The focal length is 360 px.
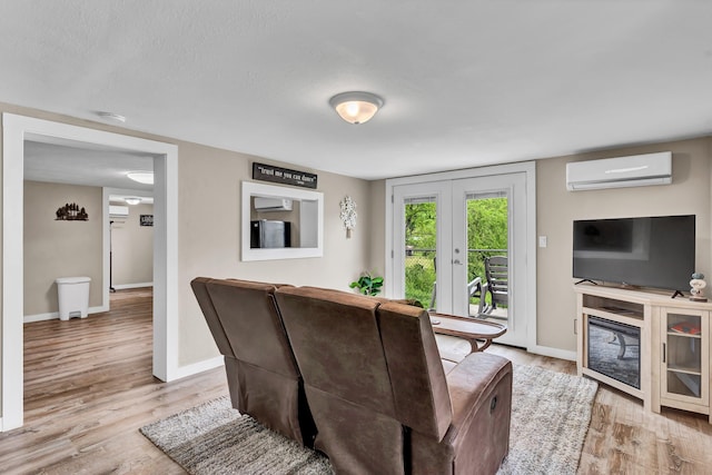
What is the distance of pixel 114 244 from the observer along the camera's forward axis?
28.2 feet

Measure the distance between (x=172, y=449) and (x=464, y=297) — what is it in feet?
11.5

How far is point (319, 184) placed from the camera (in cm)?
473

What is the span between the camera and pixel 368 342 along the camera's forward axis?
1483 mm

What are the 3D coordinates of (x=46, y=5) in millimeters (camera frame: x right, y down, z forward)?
(-1174, -881, 1357)

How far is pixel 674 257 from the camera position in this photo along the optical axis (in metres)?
2.84

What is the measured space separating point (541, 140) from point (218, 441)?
3.49 metres

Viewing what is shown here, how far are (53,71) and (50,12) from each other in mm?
666

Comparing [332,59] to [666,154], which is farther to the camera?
[666,154]

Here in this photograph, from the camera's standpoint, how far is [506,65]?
184 centimetres

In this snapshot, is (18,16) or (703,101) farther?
(703,101)

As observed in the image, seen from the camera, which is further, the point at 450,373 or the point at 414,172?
the point at 414,172

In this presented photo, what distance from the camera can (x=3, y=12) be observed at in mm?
1400

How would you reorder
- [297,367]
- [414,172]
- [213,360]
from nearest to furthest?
[297,367] → [213,360] → [414,172]

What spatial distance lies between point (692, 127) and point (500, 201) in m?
1.80

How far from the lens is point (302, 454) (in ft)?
7.04

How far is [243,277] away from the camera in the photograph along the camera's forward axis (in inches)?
151

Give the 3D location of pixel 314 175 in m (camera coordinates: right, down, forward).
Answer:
(-0.53, -0.80, 4.58)

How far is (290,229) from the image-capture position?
4.50 metres

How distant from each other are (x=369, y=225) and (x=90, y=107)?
3836 millimetres

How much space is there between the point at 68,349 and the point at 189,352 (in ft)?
6.26

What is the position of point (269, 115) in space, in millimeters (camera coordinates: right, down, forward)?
(-627, -890, 2605)

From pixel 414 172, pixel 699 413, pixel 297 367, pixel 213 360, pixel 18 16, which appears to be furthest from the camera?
pixel 414 172
